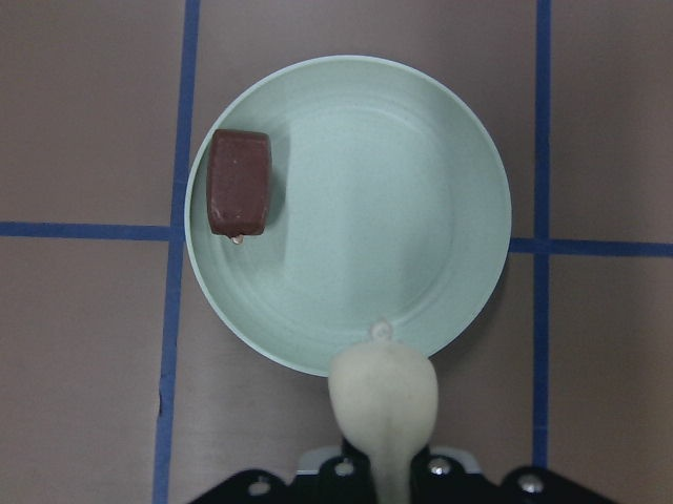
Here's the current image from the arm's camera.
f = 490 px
| measured depth of pixel 514,267 | 31.8 centimetres. |
| pixel 81,398 z-depth | 31.3 centimetres. |
| point-to-point distance pixel 455,255–pixel 81,398 | 25.8 centimetres. |
| pixel 15,87 → pixel 514,267 length | 35.6 centimetres. |
